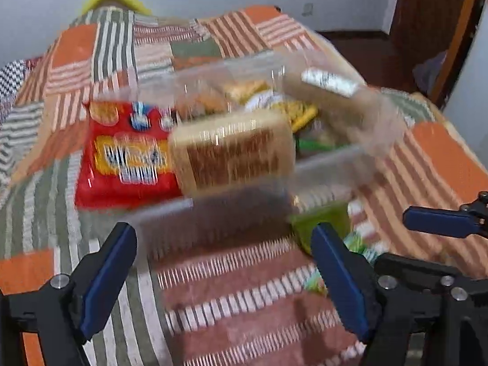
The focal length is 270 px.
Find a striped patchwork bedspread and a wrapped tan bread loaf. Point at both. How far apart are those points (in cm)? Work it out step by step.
Striped patchwork bedspread: at (246, 311), depth ~ 17.6 cm
Wrapped tan bread loaf: at (233, 151), depth ~ 15.8 cm
Gap in the image plane ~ 11.7 cm
Depth gap = 17.6 - 15.8 = 1.8 cm
Distance = sqrt(gap in the image plane**2 + depth gap**2) = sqrt(11.7**2 + 1.8**2) = 11.8 cm
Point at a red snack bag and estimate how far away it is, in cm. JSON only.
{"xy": [124, 155], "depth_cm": 18.3}
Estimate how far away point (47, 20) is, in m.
1.13
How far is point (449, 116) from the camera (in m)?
1.03
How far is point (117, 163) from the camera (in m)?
0.18
